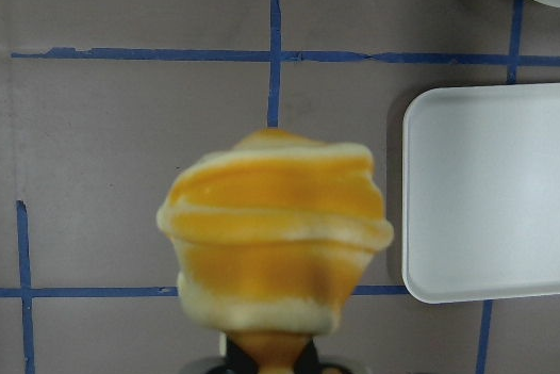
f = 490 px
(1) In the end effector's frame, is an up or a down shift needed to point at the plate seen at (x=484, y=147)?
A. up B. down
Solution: A. up
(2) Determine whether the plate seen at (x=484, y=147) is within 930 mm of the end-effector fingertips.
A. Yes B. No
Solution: A. Yes
